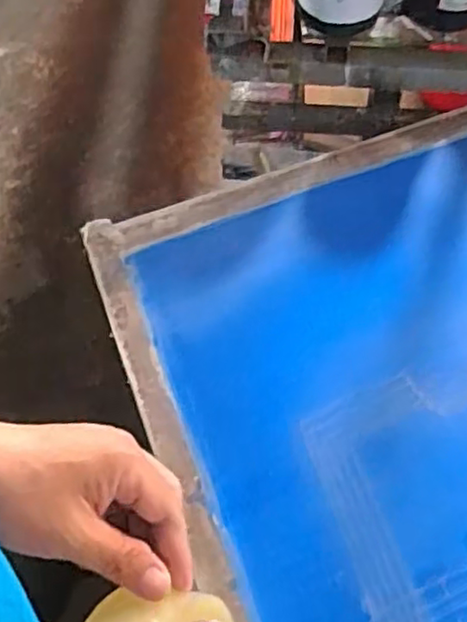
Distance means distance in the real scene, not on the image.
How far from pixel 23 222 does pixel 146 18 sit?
856 millimetres

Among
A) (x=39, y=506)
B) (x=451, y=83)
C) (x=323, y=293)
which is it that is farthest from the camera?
(x=451, y=83)

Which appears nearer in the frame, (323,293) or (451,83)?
(323,293)

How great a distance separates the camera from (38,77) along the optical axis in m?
1.994

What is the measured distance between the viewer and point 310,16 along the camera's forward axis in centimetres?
78.0

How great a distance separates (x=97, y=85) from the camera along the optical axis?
1.981 metres

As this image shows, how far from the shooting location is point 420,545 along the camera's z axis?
26.01 inches

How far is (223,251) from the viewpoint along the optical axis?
2.587ft

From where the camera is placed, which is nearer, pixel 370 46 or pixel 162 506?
pixel 162 506

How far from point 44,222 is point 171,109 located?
0.509 metres

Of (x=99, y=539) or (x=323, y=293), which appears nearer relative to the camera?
(x=99, y=539)

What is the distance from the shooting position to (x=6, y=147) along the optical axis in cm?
182.2

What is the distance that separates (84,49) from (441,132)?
1.544 metres

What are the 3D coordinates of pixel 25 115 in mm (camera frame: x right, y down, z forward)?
(-601, -575, 1918)

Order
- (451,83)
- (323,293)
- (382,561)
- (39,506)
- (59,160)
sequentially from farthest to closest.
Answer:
(59,160) > (451,83) > (323,293) > (382,561) > (39,506)

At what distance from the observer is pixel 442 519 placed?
66.9cm

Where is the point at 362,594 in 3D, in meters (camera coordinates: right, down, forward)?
(0.124, 0.267, 0.650)

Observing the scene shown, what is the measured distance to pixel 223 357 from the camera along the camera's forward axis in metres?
0.742

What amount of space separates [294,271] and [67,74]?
150.6 cm

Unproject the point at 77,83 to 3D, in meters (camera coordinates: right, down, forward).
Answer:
(-0.472, -0.698, 1.991)

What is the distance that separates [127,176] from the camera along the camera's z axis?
1905 mm

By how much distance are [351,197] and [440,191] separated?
0.365ft

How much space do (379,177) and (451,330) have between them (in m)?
0.216
